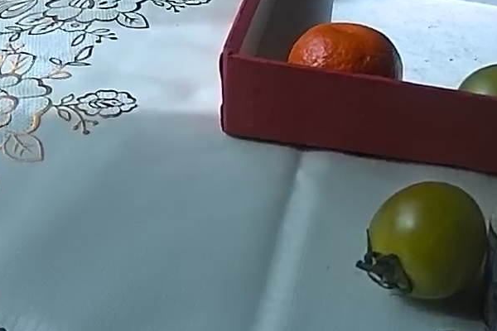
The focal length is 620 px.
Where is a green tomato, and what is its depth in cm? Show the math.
Position in the image: (431, 233)
Endpoints: (410, 295), (445, 183)
Size in pixels = sqrt((445 - 410)^2 + (295 - 183)^2) = 117 px
Actual size ≈ 3.1 cm
Distance from the camera = focal length * actual size / size in pixels = 620 * 3.1 / 117 = 16.4 cm
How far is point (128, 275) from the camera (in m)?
0.175
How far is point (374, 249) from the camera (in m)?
0.161
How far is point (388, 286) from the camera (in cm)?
16.2
